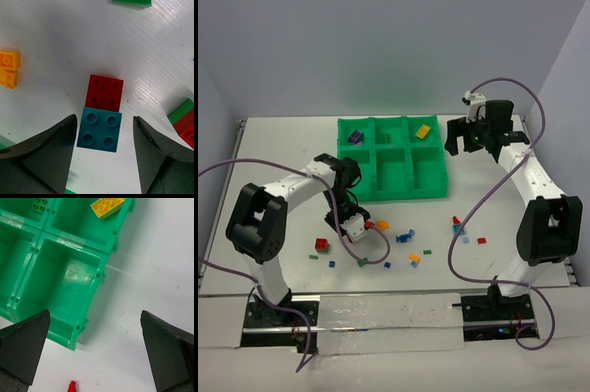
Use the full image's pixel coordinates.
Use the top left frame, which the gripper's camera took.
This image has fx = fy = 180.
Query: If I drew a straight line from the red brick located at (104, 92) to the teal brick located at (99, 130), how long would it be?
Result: 3.6 centimetres.
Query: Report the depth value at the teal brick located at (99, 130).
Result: 13.9 centimetres.
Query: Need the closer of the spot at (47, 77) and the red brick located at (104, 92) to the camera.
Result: The red brick located at (104, 92).
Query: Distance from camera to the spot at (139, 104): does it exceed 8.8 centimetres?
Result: Yes.
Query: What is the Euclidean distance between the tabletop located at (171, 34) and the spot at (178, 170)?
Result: 14.5 centimetres.
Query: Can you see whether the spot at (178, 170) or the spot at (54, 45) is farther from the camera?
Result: The spot at (54, 45).
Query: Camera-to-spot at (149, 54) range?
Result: 16.9 centimetres.
